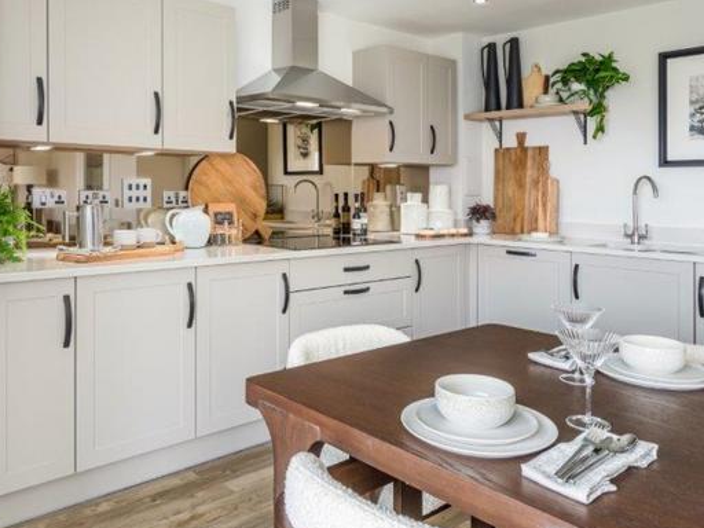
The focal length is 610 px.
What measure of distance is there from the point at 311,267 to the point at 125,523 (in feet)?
4.55

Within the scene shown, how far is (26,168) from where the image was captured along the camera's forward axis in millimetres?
2727

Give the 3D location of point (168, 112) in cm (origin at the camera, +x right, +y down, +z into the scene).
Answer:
(-90, -75, 288)

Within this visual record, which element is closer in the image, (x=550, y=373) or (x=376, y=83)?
(x=550, y=373)

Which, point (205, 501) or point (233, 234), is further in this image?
point (233, 234)

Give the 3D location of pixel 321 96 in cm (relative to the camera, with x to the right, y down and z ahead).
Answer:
(-18, -95, 337)

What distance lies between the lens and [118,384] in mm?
2525

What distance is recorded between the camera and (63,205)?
9.31ft

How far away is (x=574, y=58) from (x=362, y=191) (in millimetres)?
1681

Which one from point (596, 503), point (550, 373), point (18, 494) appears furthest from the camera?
point (18, 494)

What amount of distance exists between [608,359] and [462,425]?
2.14ft

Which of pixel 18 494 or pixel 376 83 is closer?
pixel 18 494

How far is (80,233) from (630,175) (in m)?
3.28

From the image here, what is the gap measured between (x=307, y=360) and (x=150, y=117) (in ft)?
5.36

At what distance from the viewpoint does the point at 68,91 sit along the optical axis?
252 cm

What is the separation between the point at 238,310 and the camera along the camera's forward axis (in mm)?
2884

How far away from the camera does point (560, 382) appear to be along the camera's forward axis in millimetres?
1540

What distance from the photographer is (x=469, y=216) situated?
4.46 m

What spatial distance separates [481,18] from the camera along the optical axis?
4.05m

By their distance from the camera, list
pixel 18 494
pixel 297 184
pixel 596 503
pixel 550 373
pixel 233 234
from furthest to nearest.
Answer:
pixel 297 184 > pixel 233 234 > pixel 18 494 > pixel 550 373 > pixel 596 503

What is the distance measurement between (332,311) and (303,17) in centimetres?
173

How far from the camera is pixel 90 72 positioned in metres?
2.57

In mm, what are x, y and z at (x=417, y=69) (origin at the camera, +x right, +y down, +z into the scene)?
(435, -1343, 4134)
